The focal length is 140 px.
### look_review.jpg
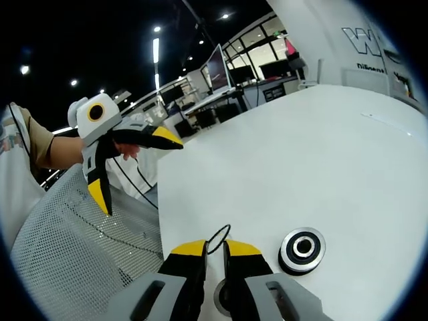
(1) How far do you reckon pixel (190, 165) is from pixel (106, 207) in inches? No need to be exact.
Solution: approximately 9 inches
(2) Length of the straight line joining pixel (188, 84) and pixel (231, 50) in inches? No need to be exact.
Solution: approximately 64 inches
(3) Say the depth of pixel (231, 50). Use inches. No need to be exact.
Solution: approximately 108 inches
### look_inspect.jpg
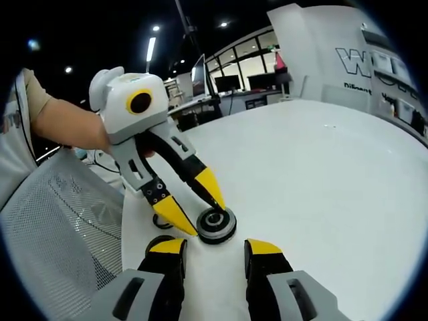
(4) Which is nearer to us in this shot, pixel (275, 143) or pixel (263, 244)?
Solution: pixel (263, 244)
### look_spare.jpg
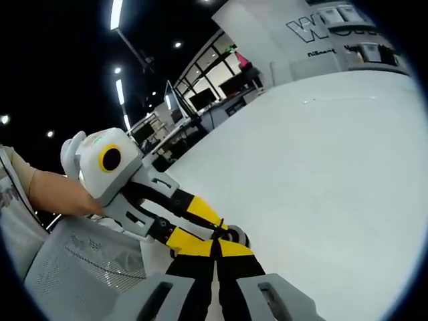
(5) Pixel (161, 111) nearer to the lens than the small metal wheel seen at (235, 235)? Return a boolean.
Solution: false
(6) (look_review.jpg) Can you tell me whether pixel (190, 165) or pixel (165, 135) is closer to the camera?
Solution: pixel (165, 135)
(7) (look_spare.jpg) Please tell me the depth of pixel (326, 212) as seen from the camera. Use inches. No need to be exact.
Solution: approximately 4 inches
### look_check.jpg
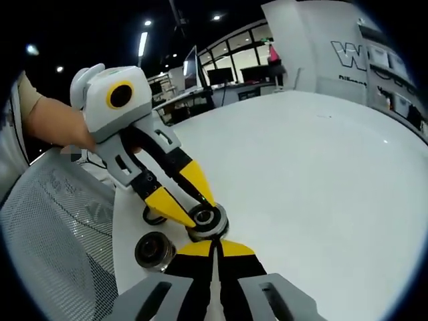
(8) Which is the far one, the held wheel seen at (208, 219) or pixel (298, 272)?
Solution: the held wheel seen at (208, 219)
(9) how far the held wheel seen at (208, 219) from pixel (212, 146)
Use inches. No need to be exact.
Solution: approximately 7 inches
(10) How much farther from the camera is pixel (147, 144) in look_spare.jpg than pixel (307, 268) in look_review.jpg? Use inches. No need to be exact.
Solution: 105 inches
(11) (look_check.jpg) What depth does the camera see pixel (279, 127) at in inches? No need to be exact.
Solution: approximately 12 inches
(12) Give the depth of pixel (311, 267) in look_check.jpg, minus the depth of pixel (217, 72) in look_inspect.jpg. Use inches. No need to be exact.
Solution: -133 inches
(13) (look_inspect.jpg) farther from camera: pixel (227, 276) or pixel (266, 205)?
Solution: pixel (266, 205)
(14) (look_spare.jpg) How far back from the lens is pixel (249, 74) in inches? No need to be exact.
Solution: approximately 72 inches
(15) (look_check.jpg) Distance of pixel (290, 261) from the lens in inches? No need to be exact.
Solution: approximately 3 inches
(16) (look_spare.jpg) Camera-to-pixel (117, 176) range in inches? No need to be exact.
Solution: approximately 5 inches
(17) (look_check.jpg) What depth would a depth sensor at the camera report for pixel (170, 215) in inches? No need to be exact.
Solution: approximately 4 inches
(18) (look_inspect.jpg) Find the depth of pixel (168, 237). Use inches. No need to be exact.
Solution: approximately 5 inches
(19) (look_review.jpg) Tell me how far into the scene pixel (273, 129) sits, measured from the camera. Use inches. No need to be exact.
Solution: approximately 13 inches
